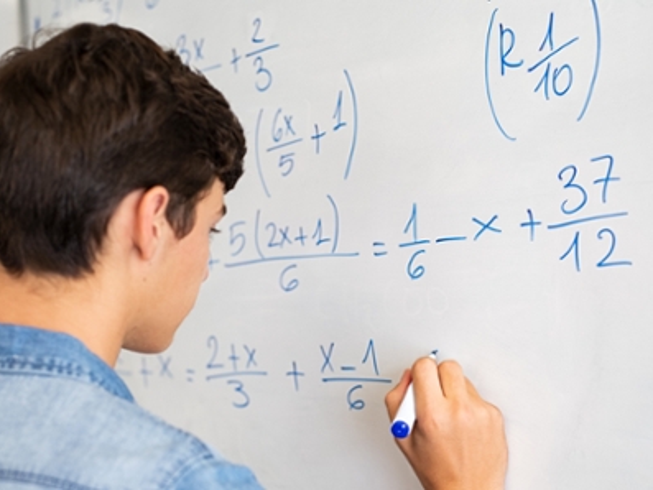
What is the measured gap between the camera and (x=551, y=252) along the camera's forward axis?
27.1 inches

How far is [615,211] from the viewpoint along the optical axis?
2.14 feet

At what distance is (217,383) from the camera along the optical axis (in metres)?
0.96

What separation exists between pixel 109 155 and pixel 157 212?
6 centimetres

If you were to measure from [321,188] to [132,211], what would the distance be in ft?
0.98

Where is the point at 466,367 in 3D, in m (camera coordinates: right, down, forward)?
(0.13, 0.12, 0.75)

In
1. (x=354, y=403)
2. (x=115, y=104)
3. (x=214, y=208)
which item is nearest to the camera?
(x=115, y=104)

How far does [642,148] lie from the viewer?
0.64 m

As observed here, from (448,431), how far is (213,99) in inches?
14.2

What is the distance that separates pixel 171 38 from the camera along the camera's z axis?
1009 millimetres

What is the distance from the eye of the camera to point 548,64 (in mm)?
688

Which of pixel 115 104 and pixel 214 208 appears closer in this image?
pixel 115 104

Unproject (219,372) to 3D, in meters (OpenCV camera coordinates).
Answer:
(-0.13, 0.16, 0.96)

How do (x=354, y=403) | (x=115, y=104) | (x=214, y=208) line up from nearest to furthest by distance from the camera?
(x=115, y=104) < (x=214, y=208) < (x=354, y=403)

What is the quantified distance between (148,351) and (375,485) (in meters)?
0.29

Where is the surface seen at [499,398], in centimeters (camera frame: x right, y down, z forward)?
(16, 14, 72)

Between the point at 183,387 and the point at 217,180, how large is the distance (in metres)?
0.42

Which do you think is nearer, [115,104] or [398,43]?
[115,104]

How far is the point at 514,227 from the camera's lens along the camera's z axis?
0.71m

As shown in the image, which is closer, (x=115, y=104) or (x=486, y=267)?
(x=115, y=104)

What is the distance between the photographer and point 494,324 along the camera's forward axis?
28.6 inches

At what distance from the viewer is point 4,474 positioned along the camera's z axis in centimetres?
51

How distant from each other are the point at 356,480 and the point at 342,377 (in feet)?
0.37
